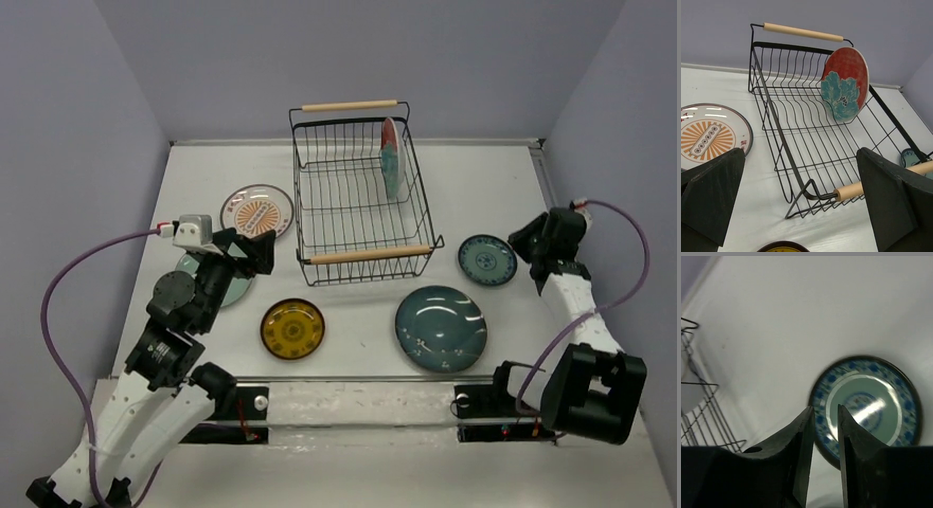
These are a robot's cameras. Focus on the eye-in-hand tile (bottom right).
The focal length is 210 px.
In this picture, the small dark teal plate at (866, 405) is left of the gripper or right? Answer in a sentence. The small dark teal plate at (866, 405) lies to the gripper's right.
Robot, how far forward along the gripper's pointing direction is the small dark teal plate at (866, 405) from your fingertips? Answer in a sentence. Measured along the approach axis, the fingertips are short of the small dark teal plate at (866, 405) by 70 millimetres.
